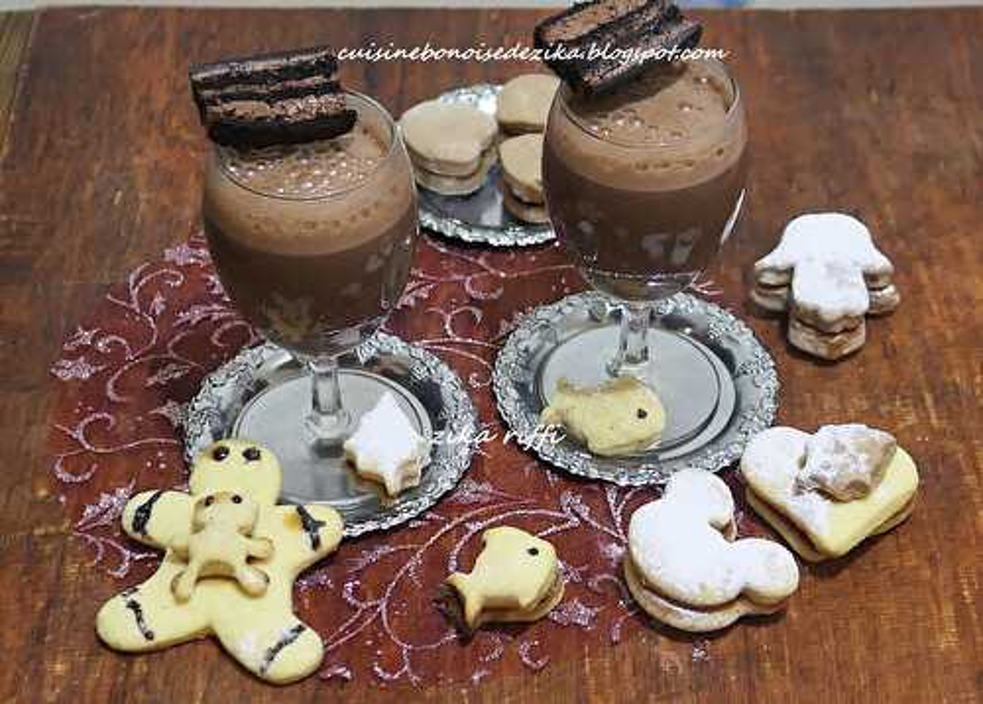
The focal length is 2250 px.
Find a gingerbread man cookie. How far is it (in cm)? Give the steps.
Pixel: (225, 565)
Edges: (201, 636), (264, 449)
Size in the image = √((264 − 201)² + (636 − 449)²) = 197 px
True size ≈ 7.1 cm
Depth = focal length × true size ÷ size in the image = 2250 × 7.1 ÷ 197 = 81.1 cm
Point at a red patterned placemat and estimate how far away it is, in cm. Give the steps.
Pixel: (364, 573)
Edges: (63, 354), (706, 655)
Size in the image = √((706 − 63)² + (655 − 354)²) = 710 px
True size ≈ 27.6 cm
Depth = focal length × true size ÷ size in the image = 2250 × 27.6 ÷ 710 = 87.5 cm
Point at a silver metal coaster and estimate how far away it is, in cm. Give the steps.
Pixel: (364, 378)
Edges: (189, 406), (472, 443)
Size in the image = √((472 − 189)² + (443 − 406)²) = 285 px
True size ≈ 11.5 cm
Depth = focal length × true size ÷ size in the image = 2250 × 11.5 ÷ 285 = 90.8 cm
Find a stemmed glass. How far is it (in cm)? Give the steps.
Pixel: (313, 278)
Edges: (305, 498), (348, 93)
Size in the image = √((348 − 305)² + (498 − 93)²) = 407 px
True size ≈ 14.8 cm
Depth = focal length × true size ÷ size in the image = 2250 × 14.8 ÷ 407 = 81.8 cm
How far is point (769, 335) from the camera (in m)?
0.938
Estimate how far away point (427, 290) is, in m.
0.960
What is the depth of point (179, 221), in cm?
99.1
